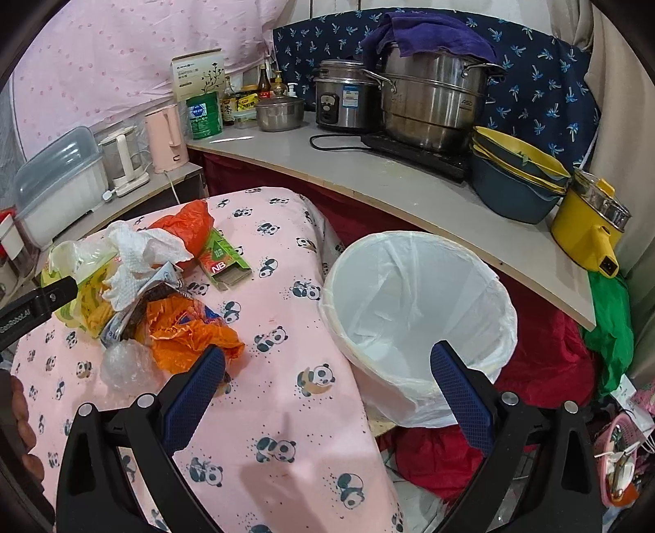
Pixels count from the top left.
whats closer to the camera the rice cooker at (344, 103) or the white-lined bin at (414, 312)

white-lined bin

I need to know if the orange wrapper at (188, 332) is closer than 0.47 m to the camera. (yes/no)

yes

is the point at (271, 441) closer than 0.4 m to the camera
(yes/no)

yes

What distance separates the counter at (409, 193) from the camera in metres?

0.442

